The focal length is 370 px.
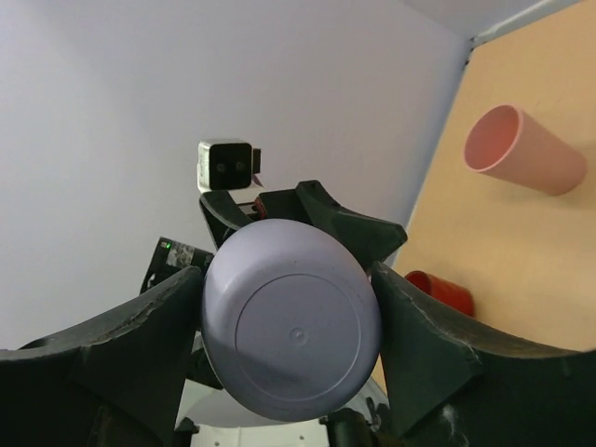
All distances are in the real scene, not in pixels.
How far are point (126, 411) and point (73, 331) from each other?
23mm

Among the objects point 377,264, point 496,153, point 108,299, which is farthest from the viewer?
point 108,299

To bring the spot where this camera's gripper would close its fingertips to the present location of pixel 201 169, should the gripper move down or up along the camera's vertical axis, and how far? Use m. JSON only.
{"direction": "up", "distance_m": 0.067}

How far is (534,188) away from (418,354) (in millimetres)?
483

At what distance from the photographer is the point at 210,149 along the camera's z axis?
1.000 feet

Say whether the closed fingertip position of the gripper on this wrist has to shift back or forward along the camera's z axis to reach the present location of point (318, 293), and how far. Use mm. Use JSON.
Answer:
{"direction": "back", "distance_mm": 37}

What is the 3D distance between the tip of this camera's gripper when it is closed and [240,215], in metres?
0.11

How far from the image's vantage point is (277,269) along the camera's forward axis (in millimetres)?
110

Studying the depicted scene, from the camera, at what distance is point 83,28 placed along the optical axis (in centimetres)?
59.7

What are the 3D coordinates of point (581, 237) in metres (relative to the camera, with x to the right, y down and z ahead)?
(0.332, 0.013, 0.429)

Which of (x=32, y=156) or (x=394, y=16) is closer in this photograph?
(x=32, y=156)

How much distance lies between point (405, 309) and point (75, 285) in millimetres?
720

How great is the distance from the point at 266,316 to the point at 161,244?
239 mm

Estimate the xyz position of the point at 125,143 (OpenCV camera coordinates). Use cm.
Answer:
(-30.8, -14.5, 64.4)

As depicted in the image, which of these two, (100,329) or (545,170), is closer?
(100,329)

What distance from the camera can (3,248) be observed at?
62.7 cm

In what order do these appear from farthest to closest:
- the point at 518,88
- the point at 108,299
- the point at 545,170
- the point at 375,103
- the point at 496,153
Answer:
the point at 375,103 → the point at 108,299 → the point at 518,88 → the point at 496,153 → the point at 545,170

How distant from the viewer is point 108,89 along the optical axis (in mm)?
623

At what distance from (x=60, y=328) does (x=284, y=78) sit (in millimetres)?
624

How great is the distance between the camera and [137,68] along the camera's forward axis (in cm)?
62.8

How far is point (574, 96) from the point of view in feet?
1.63

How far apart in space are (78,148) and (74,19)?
0.680 ft

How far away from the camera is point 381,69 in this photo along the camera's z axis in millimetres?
732

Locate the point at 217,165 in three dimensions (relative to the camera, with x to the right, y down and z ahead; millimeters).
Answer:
(-69, -51, 309)

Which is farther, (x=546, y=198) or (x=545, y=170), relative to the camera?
(x=546, y=198)

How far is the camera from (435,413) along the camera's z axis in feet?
0.25

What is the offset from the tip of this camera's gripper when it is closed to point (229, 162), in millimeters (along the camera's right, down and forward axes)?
(-55, -74, 166)
